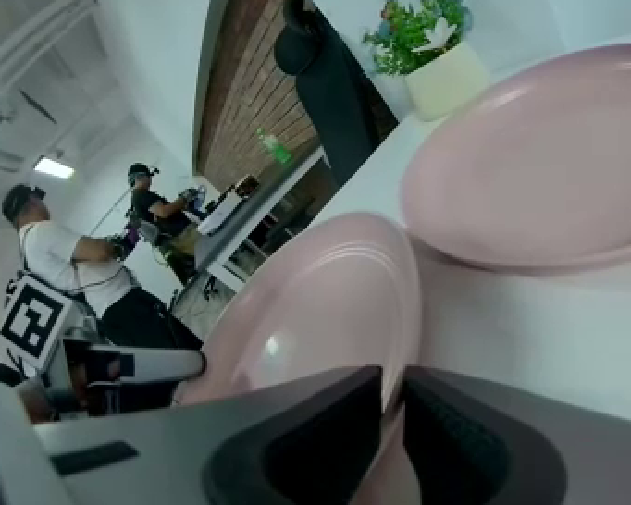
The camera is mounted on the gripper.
Please compare the surface at (x=613, y=228) and the surface at (x=550, y=34) and say which is nearer to the camera. Answer: The nearer to the camera, of the surface at (x=613, y=228) and the surface at (x=550, y=34), is the surface at (x=613, y=228).
Please compare the surface at (x=445, y=202) and the surface at (x=317, y=95) and say which is nearer to the camera. Answer: The nearer to the camera, of the surface at (x=445, y=202) and the surface at (x=317, y=95), is the surface at (x=445, y=202).
Please compare the surface at (x=541, y=289) and the surface at (x=387, y=198) and say which is nearer to the camera. Answer: The nearer to the camera, of the surface at (x=541, y=289) and the surface at (x=387, y=198), is the surface at (x=541, y=289).
